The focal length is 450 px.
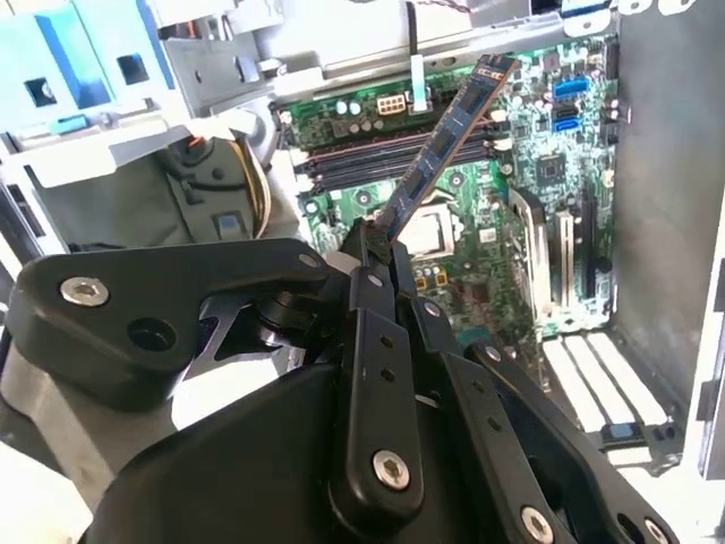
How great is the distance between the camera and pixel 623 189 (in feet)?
1.112

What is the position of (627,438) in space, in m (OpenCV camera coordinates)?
(0.176, 0.111, 0.294)

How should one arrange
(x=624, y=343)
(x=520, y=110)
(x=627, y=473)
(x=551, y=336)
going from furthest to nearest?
(x=551, y=336) > (x=624, y=343) > (x=520, y=110) > (x=627, y=473)

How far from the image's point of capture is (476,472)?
72 mm

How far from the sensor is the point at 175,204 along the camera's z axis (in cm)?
37.9

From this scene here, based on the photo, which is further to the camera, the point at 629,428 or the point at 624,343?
the point at 624,343

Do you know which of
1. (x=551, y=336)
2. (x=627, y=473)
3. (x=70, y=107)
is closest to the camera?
(x=70, y=107)

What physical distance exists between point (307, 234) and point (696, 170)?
27.2 centimetres

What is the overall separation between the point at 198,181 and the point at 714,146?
0.351 metres

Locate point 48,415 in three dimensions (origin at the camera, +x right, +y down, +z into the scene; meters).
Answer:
(-0.047, 0.021, 0.066)

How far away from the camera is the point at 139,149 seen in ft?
0.773

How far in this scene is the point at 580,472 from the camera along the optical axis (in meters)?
0.084

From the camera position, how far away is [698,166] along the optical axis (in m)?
0.251

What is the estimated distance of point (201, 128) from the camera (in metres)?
0.230

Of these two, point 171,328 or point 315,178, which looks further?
point 315,178

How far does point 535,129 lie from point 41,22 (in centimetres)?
30.0

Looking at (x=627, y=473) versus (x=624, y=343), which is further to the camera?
(x=624, y=343)

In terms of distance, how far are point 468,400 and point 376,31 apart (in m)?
0.310

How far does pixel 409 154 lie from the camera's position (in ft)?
1.114

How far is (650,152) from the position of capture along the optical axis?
0.295 metres

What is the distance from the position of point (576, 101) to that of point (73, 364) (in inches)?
13.84

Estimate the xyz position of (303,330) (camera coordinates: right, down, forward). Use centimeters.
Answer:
(-1.4, 1.5, 11.1)

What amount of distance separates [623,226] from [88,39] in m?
0.365
